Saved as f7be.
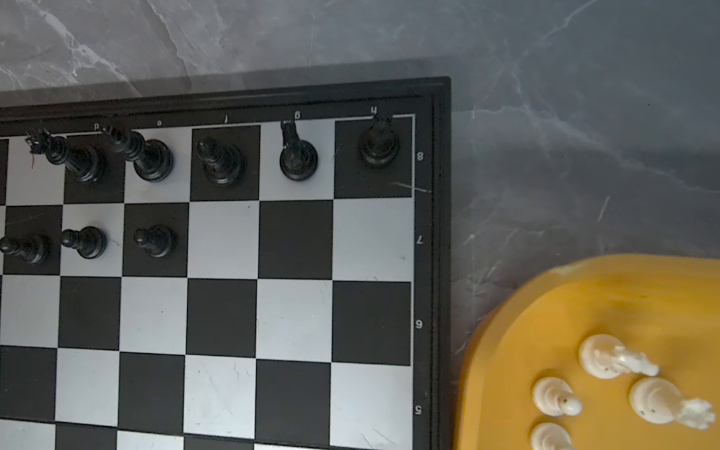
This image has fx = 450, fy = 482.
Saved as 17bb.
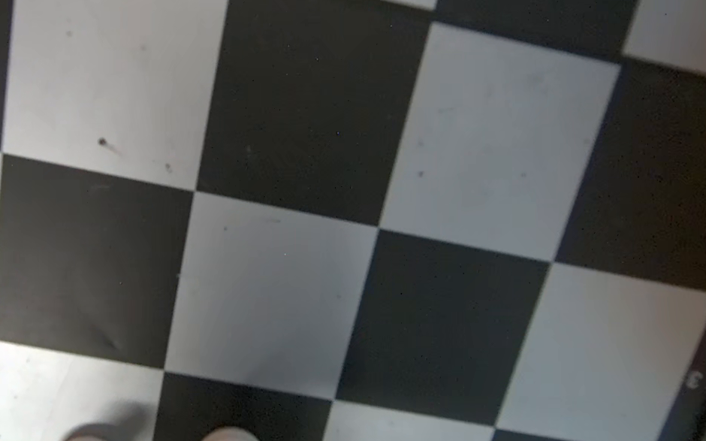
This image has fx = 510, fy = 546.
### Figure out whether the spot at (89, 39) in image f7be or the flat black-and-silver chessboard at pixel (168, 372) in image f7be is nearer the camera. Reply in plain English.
When the flat black-and-silver chessboard at pixel (168, 372) in image f7be and the spot at (89, 39) in image f7be are compared by distance to the camera, the closer is the flat black-and-silver chessboard at pixel (168, 372) in image f7be.

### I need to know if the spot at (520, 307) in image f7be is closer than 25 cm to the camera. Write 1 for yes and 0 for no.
1

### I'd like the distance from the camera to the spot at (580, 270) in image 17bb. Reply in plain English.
From the lens, the spot at (580, 270) in image 17bb is about 11.4 cm away.

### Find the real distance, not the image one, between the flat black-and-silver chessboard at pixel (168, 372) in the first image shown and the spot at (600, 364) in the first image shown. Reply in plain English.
distance from the flat black-and-silver chessboard at pixel (168, 372) in the first image shown to the spot at (600, 364) in the first image shown is roughly 19.4 cm

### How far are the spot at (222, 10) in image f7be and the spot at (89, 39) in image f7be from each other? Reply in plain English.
The vector from the spot at (222, 10) in image f7be to the spot at (89, 39) in image f7be has a length of 8.1 cm.

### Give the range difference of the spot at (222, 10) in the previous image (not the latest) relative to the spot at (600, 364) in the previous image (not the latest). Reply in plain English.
Measured from the camera, the spot at (222, 10) in the previous image (not the latest) sits behind the spot at (600, 364) in the previous image (not the latest) by 3.7 cm.

